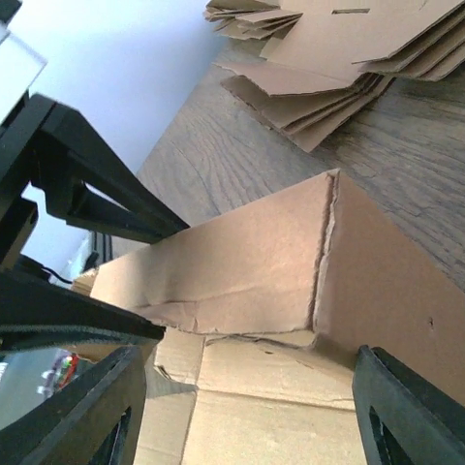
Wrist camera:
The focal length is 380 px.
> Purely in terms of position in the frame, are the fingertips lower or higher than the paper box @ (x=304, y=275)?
lower
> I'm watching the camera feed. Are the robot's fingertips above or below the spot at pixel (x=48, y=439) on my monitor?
above
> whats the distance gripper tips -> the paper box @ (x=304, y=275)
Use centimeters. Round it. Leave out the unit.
3
